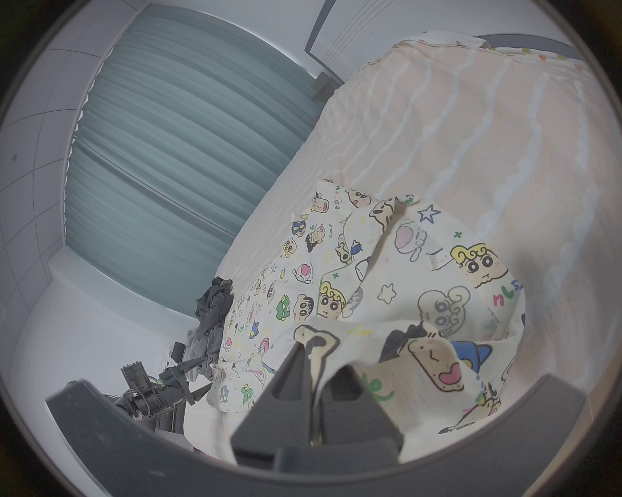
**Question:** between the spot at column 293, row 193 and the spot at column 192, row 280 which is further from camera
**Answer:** spot at column 192, row 280

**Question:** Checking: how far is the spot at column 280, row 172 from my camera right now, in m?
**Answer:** 1.50

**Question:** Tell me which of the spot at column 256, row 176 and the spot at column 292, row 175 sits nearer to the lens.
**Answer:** spot at column 292, row 175

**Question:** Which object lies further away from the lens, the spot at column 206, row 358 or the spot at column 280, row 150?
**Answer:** spot at column 280, row 150

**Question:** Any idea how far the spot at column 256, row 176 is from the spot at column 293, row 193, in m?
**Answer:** 1.08

